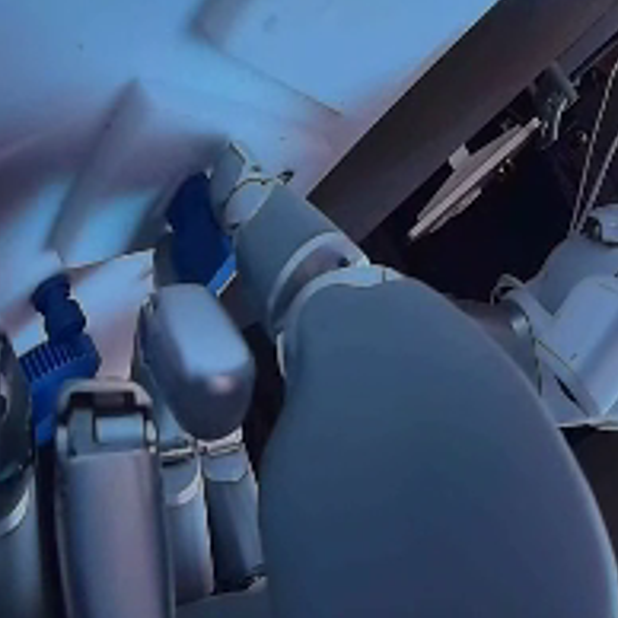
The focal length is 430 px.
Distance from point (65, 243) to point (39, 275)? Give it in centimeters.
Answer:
2.0 cm
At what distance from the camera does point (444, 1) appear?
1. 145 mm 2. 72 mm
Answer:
1
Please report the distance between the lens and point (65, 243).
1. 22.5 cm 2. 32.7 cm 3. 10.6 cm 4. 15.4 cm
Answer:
3
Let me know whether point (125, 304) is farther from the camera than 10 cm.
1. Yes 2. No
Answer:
1
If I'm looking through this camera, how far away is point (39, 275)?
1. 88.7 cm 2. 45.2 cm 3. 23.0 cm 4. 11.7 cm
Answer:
4
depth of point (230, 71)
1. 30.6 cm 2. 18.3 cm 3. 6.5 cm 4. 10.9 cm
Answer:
4
